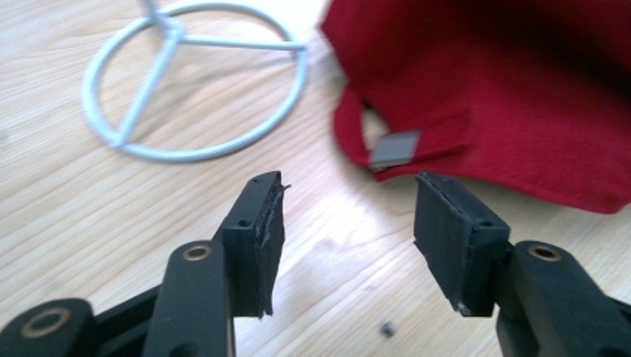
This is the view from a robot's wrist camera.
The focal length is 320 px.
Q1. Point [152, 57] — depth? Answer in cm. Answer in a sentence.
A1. It's 21.6 centimetres away.

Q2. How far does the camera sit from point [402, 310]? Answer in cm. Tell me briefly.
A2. 13.8 centimetres.

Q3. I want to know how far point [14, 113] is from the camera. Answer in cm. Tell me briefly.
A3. 19.4 centimetres or so.

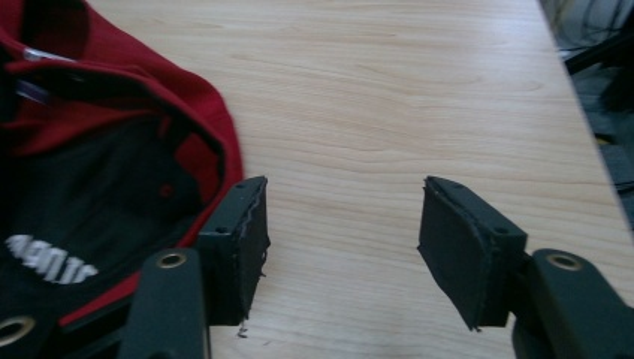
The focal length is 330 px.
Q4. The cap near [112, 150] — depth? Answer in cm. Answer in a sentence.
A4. It's 20.3 centimetres away.

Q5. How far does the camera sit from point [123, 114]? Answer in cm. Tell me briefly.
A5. 21.5 centimetres.

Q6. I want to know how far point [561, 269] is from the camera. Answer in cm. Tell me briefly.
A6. 6.2 centimetres or so.

